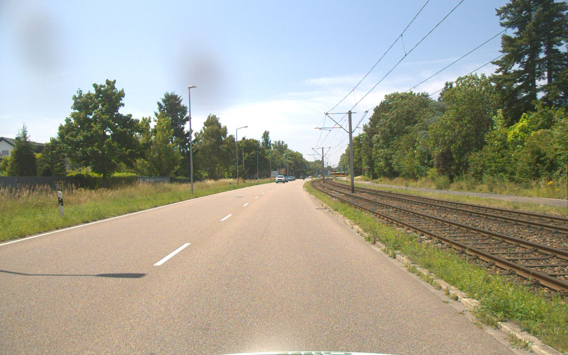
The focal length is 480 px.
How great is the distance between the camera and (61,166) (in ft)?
166

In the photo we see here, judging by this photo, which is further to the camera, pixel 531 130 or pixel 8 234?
pixel 531 130

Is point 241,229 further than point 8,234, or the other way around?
point 241,229

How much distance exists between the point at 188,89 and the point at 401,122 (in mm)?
47320

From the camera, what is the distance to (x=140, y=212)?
22.2 m

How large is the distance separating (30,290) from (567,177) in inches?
1234

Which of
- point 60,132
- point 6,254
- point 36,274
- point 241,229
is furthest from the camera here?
point 60,132

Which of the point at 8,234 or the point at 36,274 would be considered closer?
the point at 36,274

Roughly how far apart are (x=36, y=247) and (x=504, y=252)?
1023 centimetres

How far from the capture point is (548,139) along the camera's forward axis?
34.4 metres

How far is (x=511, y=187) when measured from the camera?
34510 mm

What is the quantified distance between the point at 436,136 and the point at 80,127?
35.5 m

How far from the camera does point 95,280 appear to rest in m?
7.21

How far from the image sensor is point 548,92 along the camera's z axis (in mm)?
43542

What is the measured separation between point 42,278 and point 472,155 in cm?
4169

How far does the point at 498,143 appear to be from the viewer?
38.4 m

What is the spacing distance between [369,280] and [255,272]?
1.88 metres

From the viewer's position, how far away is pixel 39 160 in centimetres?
4971

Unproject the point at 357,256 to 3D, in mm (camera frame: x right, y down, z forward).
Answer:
(1384, 1565, 9612)

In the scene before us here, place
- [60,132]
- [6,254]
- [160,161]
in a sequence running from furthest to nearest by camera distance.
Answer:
[160,161]
[60,132]
[6,254]

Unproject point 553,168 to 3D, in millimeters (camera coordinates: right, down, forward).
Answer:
(17815, -394, 32110)

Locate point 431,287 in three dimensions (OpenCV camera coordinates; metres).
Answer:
(2.07, 1.56, 6.92)

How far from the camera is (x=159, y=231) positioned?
1397 cm
